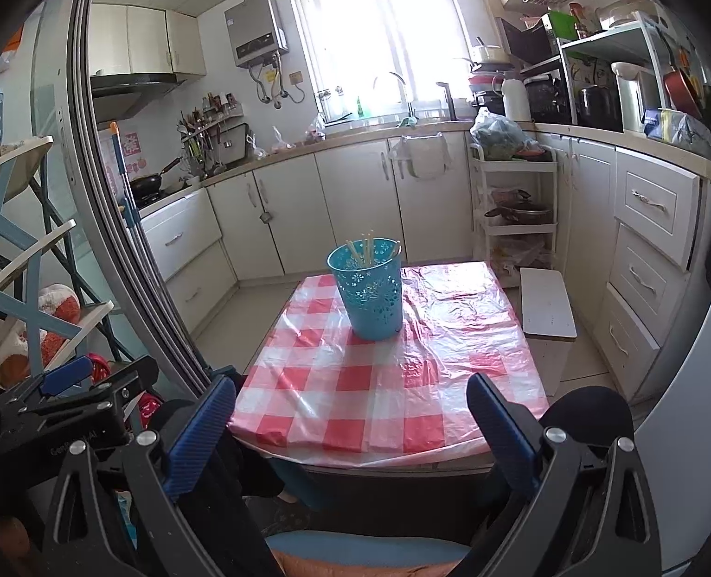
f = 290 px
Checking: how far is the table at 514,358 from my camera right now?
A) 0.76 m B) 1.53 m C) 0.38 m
C
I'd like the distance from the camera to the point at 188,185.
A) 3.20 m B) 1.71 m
B
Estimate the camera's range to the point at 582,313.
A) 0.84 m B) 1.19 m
A
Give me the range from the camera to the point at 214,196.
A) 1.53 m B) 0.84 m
A
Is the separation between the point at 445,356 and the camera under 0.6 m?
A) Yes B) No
A
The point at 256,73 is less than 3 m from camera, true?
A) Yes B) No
A
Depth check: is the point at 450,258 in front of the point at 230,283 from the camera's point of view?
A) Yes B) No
A
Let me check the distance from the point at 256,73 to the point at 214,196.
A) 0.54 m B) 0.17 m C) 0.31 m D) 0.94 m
D
